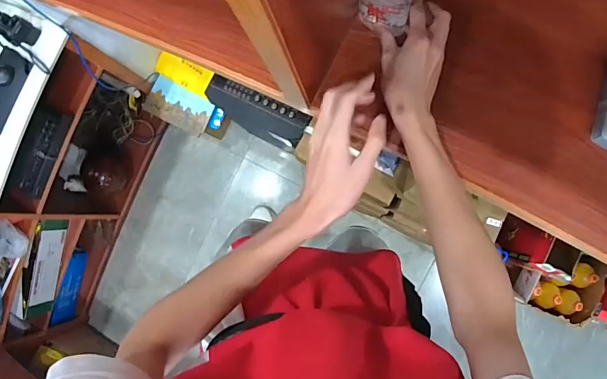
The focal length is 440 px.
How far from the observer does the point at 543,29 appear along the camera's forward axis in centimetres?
50.0

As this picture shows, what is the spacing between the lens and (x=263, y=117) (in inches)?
44.39

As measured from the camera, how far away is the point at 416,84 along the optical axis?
47.9 centimetres

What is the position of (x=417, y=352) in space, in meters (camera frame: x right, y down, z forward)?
(0.111, 0.159, 0.393)

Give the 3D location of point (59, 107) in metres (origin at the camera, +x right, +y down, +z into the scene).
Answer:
(-0.661, -0.218, 1.031)

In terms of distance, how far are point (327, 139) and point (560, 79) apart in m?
0.35

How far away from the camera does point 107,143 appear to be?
1.56 meters

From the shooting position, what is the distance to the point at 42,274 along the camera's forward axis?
1204 millimetres

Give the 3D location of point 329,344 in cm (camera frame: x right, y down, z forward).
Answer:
(2.4, 14.1, 37.7)

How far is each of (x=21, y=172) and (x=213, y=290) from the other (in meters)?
0.82

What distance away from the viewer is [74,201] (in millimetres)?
1478

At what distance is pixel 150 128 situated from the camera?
5.167 feet

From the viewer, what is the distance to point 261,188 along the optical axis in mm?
1592

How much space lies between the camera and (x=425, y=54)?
467mm

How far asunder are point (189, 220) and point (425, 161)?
126.6 cm

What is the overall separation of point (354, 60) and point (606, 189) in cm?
40.4
